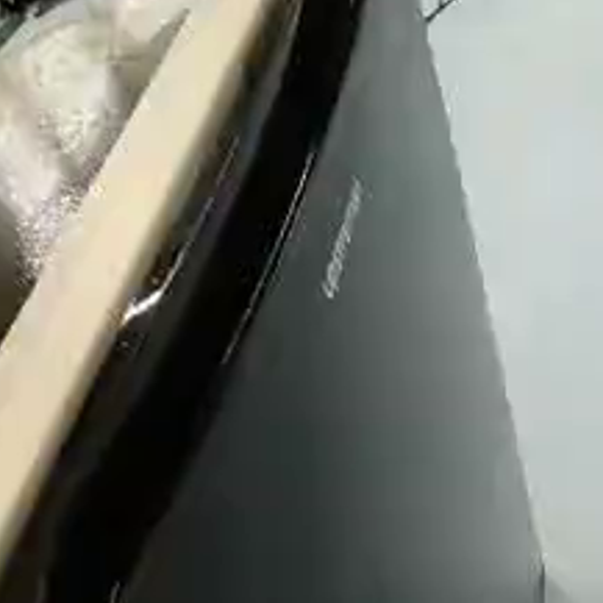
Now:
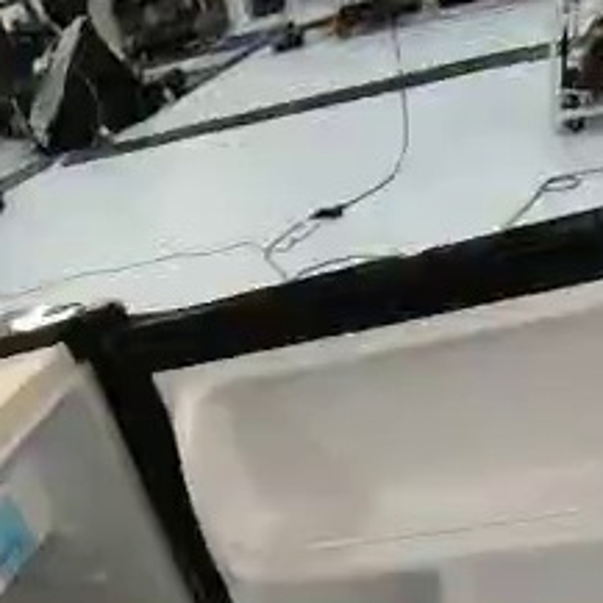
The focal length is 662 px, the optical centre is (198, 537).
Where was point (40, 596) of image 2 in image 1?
hidden
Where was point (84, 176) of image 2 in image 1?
[65, 19]
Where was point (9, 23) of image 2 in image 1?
out of view
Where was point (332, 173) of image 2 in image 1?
out of view
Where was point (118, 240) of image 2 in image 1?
hidden
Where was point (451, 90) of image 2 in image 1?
out of view
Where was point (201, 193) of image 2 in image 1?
out of view
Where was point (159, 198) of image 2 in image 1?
hidden
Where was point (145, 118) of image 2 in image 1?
out of view
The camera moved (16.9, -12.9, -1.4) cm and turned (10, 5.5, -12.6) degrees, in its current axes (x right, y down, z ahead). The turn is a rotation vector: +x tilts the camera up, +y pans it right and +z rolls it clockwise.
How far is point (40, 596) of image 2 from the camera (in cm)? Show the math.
Match in image 1: hidden, so can't triangulate
Depth by eye ≈ 69.0 cm
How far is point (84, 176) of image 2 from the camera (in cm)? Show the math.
Match in image 1: (65, 19)
Lens distortion: too large to triangulate
Depth by eye ≈ 425.4 cm
